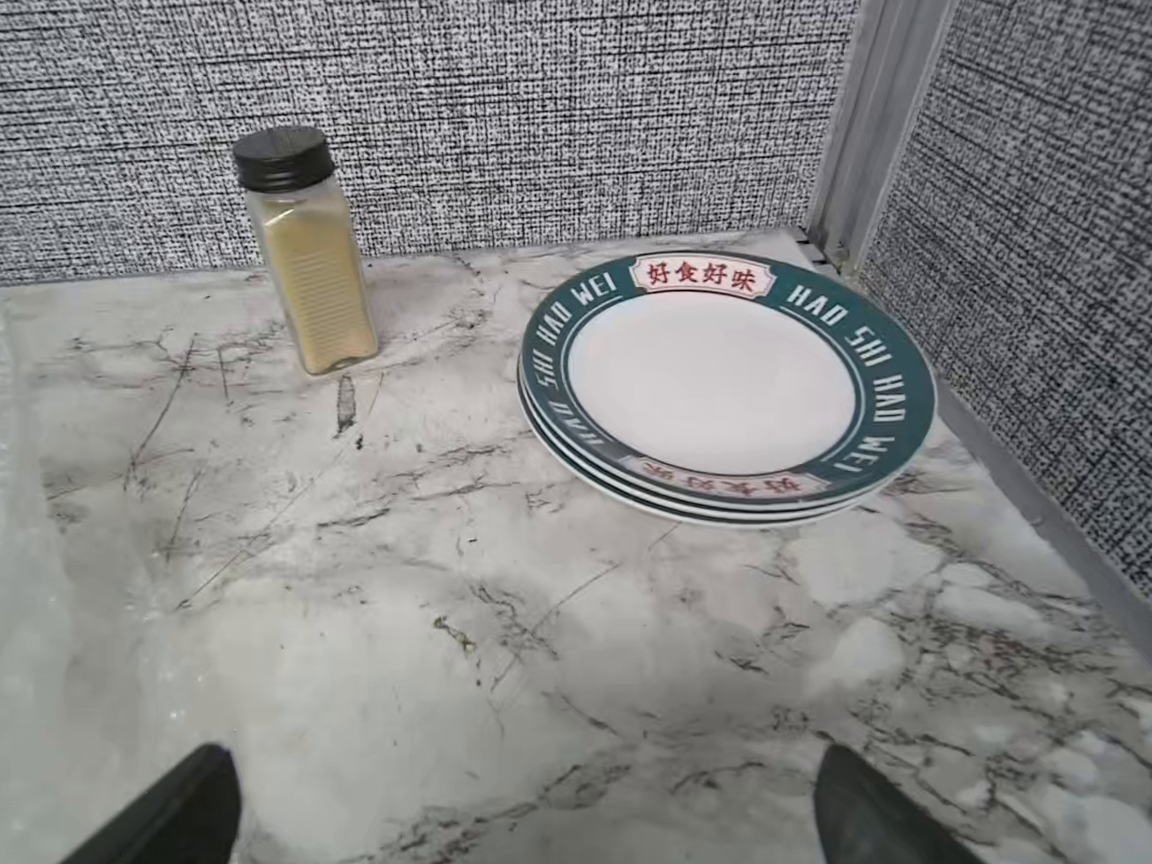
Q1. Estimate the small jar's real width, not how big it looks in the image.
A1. 43 millimeters.

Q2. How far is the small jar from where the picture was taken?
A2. 262 millimeters.

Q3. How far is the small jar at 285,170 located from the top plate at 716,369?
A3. 223 millimeters.

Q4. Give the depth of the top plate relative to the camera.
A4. 308 millimeters.

